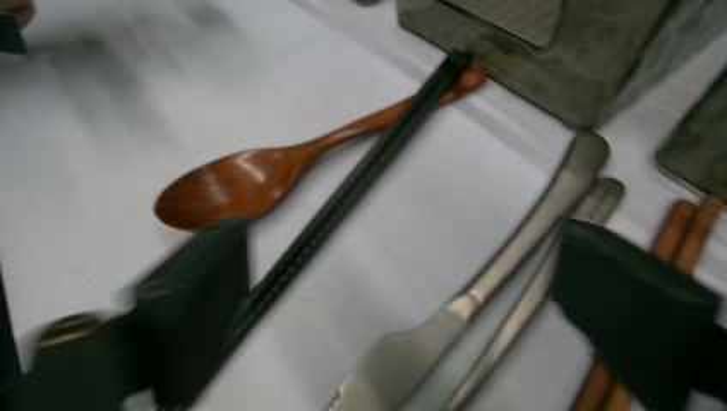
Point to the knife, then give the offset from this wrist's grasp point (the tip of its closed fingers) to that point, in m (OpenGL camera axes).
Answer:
(479, 297), offset (0.036, -0.029, -0.032)

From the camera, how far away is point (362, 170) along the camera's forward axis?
0.179m

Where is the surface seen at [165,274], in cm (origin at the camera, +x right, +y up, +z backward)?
(-3.3, -1.2, -6.3)

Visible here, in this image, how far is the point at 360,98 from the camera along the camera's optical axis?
22.0 centimetres

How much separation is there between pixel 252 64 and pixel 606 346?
0.823ft

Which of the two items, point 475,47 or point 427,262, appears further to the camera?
point 475,47

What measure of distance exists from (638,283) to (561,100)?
0.142 meters

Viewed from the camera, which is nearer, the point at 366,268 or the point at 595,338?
the point at 595,338

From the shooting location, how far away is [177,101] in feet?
0.791

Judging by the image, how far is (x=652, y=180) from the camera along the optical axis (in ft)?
0.549

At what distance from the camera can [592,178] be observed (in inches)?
6.56

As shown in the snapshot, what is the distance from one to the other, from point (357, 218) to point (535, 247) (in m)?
0.078

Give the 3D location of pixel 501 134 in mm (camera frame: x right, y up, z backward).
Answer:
(71, 37, -191)

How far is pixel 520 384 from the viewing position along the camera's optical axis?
0.128m

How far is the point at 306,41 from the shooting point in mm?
259

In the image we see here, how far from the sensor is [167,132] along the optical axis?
0.226m

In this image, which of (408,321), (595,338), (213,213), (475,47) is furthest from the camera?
(475,47)

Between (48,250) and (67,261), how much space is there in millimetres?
15
